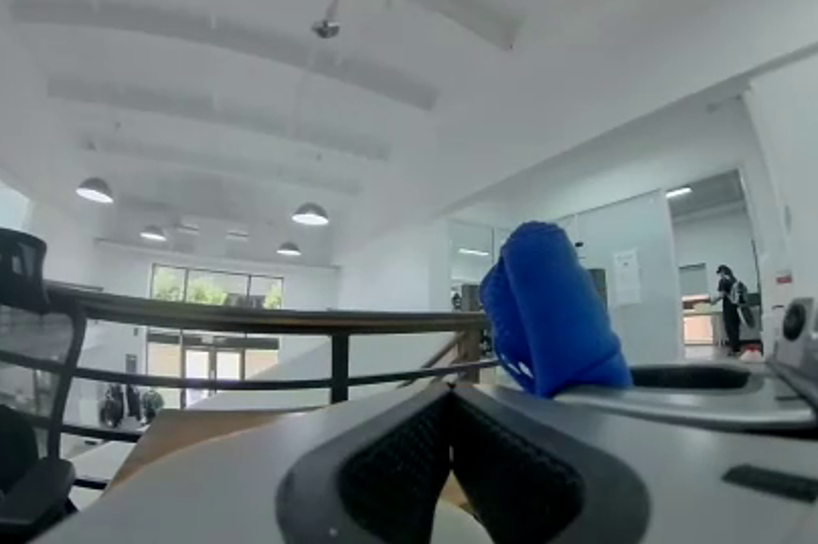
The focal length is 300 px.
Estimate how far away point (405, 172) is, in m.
4.301
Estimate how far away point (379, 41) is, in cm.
279.7
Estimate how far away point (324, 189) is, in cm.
535.0
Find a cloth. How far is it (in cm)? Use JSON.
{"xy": [551, 314], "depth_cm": 12.4}
